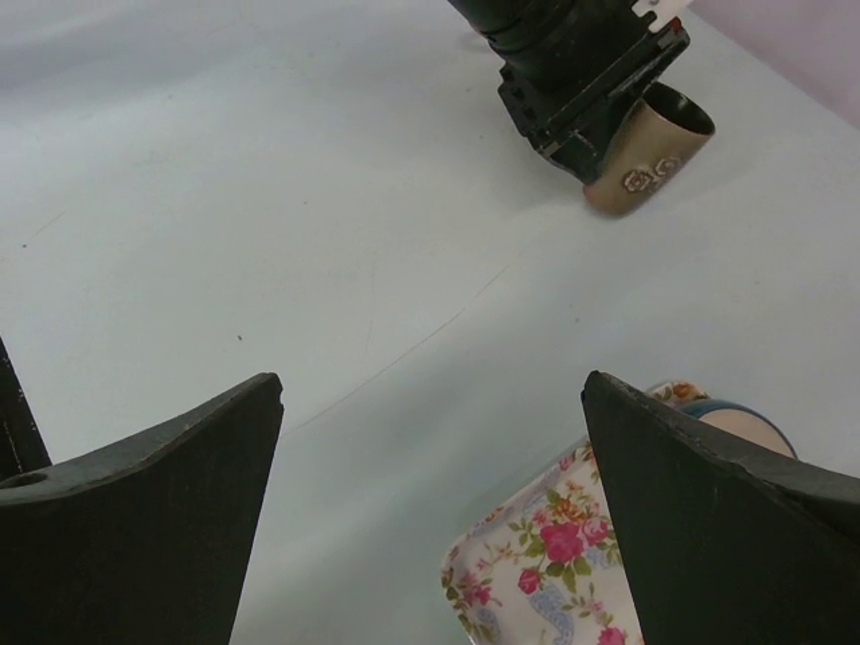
From the gripper's fingertips, what is the position of the brown mug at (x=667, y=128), in mm? Axes: x right, y down, z forward.
(152, -146, 191)

